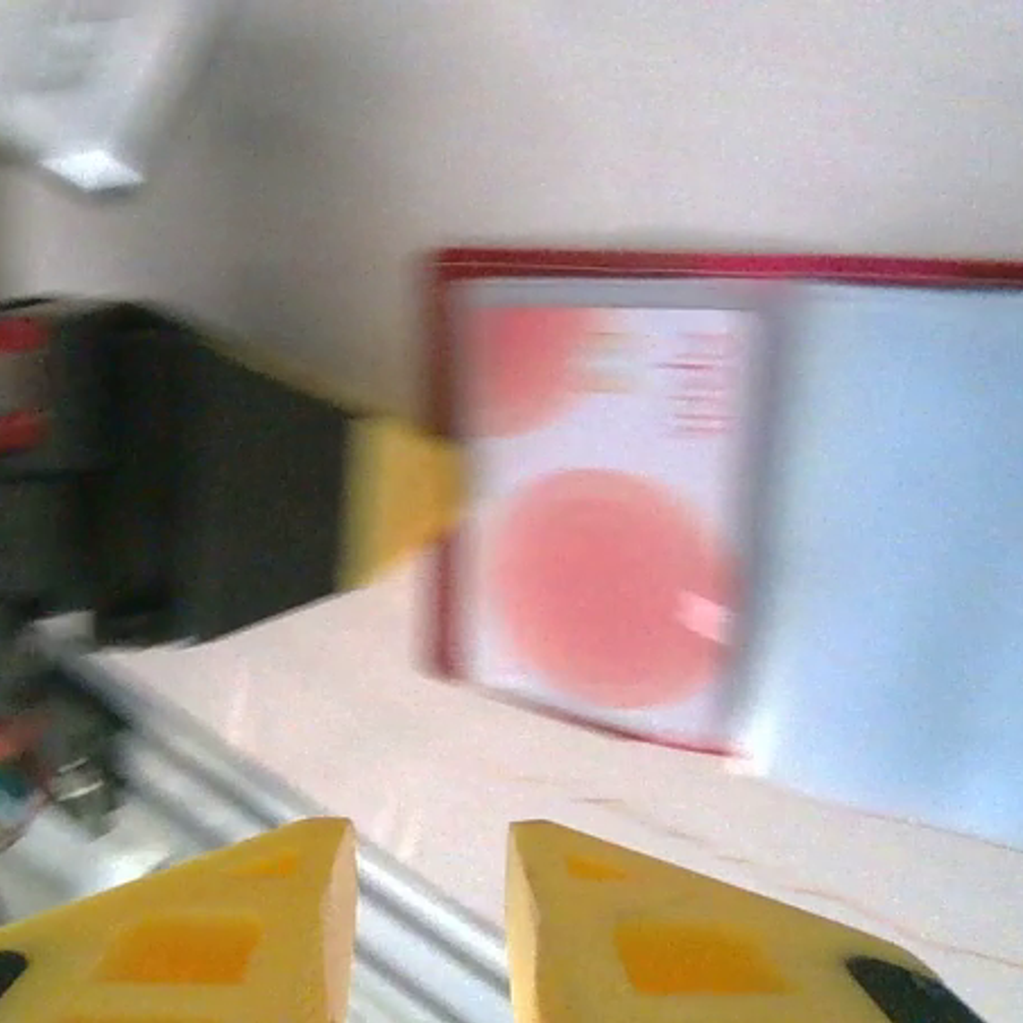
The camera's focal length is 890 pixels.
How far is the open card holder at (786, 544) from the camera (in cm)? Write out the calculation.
Real span ≈ 10.1 cm
Edges: (779, 782), (793, 257)
Span in the image = √((793 - 779)² + (782 - 257)²) = 525 px
Distance = focal length · real span / span in the image = 890 · 10.1 / 525 = 17.1 cm
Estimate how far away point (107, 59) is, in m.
0.149
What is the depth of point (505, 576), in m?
0.203
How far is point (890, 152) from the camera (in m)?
0.144
